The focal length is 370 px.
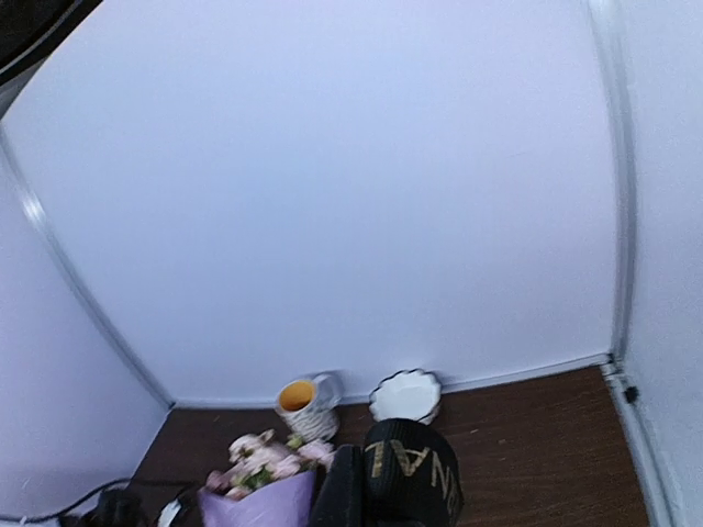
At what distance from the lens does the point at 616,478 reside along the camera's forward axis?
41.0 cm

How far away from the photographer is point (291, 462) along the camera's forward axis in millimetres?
616

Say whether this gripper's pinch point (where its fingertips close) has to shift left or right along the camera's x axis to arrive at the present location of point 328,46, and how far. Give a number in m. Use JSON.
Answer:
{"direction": "left", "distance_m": 0.041}

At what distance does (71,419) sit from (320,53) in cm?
98.7

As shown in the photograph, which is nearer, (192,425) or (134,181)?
(134,181)

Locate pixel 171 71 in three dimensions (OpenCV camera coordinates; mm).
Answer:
(-307, -315, 511)

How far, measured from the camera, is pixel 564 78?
422mm

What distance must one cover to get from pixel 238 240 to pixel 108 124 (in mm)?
361

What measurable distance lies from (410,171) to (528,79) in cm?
22.4

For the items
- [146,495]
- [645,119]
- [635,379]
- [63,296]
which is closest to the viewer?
[645,119]

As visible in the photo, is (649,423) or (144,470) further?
(144,470)

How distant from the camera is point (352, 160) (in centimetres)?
54.9

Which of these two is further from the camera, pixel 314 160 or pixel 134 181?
pixel 134 181

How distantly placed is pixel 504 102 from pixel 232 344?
0.73 metres

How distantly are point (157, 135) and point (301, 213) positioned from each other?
1.002ft

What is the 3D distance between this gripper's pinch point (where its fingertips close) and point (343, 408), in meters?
0.73

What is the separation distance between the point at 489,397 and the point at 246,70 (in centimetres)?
71.7

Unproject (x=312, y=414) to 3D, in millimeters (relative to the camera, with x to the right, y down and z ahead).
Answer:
(-84, 290, 663)

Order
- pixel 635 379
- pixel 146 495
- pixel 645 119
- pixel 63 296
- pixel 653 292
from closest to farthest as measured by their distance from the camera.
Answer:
pixel 645 119
pixel 653 292
pixel 635 379
pixel 146 495
pixel 63 296

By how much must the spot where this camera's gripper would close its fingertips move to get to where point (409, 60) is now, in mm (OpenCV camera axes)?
(70, -328, 364)

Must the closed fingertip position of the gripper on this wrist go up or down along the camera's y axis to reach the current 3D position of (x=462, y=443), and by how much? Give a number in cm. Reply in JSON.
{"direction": "down", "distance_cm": 27.1}

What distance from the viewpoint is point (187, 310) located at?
782mm

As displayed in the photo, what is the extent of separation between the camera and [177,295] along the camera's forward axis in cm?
76.5

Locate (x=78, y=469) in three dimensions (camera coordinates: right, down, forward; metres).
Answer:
(-0.697, 0.521, 0.647)

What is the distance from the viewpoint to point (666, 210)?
1.247 ft

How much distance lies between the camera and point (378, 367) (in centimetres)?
75.0

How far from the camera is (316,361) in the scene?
0.78m
